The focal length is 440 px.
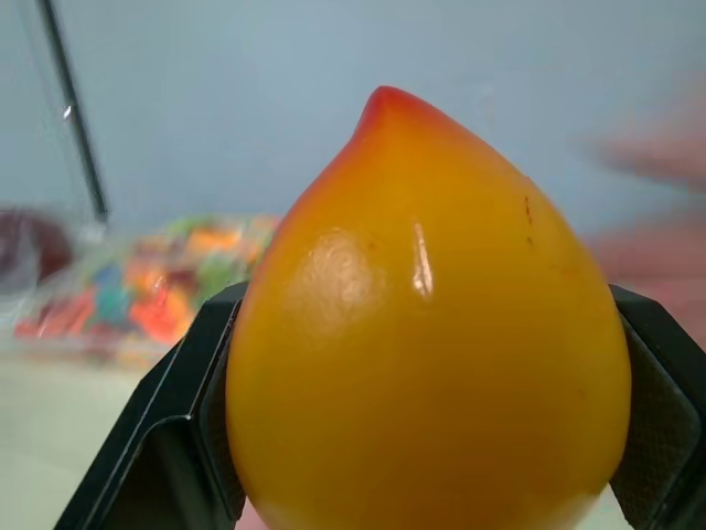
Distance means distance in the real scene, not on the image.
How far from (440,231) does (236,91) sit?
870 millimetres

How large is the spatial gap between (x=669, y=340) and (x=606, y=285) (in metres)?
0.012

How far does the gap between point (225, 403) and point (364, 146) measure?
0.045m

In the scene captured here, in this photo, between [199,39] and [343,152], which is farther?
[199,39]

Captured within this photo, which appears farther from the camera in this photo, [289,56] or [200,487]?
[289,56]

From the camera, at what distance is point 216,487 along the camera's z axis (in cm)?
6.2

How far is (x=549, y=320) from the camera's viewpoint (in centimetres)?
5.7

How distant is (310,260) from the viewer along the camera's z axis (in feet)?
0.198

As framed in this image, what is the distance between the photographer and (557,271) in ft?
0.195

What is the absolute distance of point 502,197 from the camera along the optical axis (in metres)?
0.062

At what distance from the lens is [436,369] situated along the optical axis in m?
0.055

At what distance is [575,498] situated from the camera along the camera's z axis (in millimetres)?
60

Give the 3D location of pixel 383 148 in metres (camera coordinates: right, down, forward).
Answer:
(0.005, -0.018, 0.066)

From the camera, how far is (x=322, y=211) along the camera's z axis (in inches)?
2.53

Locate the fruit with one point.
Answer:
(426, 326)

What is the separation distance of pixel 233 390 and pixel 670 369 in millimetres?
62

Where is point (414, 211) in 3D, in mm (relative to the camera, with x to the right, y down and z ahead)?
(9, -7, 59)
